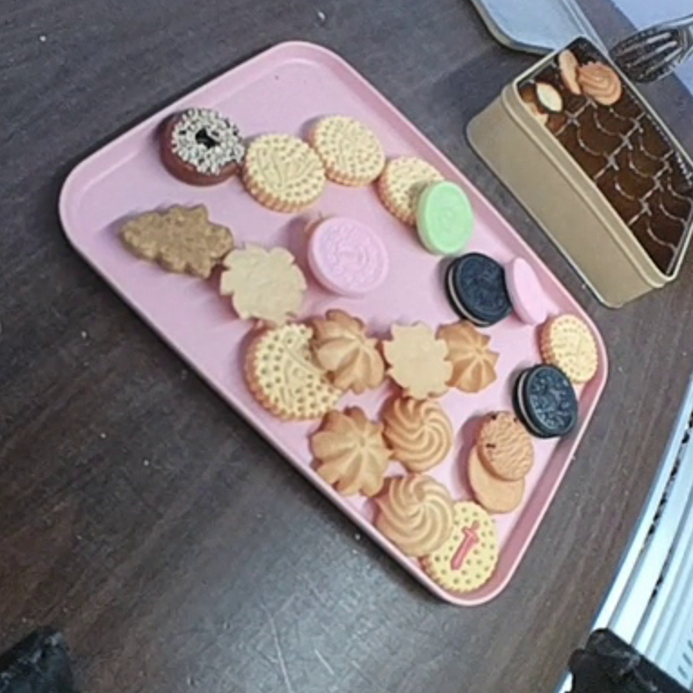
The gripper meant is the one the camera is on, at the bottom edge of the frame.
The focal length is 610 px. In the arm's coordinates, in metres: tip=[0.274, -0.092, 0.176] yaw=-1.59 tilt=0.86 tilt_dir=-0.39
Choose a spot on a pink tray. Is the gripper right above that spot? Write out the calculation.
Pink tray: at (295, 84)
Spot straight below the gripper: (170, 609)
Error right in the picture ≈ 0.050 m
Error up in the picture ≈ 0.303 m
Picture right, in the arm's axes = (cos(yaw), sin(yaw)) = (cos(-1.59), sin(-1.59)) = (-0.019, -1.000)
Picture up, in the arm's axes = (-sin(yaw), cos(yaw)) = (1.000, -0.019)
Move = error right × picture right + error up × picture up = 0.050 × (-0.019, -1.000) + 0.303 × (1.000, -0.019) = (0.302, -0.056) m
Target = tip + move = (0.274, -0.092) + (0.302, -0.056) = (0.576, -0.148) m
Distance to move = √(0.302² + (-0.056)²) = 0.307 m
Lined up (within 0.02 m)? 0.307 ≥ 0.02, so no
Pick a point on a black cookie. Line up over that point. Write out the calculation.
Black cookie: at (545, 402)
Spot straight below the gripper: (170, 609)
Error right in the picture ≈ 0.213 m
Error up in the picture ≈ 0.113 m
Picture right, in the arm's axes = (cos(yaw), sin(yaw)) = (cos(-1.59), sin(-1.59)) = (-0.019, -1.000)
Picture up, in the arm's axes = (-sin(yaw), cos(yaw)) = (1.000, -0.019)
Move = error right × picture right + error up × picture up = 0.213 × (-0.019, -1.000) + 0.113 × (1.000, -0.019) = (0.109, -0.215) m
Target = tip + move = (0.274, -0.092) + (0.109, -0.215) = (0.383, -0.307) m
Distance to move = √(0.109² + (-0.215)²) = 0.241 m
Lined up already (within 0.02 m)? 0.241 ≥ 0.02, so no
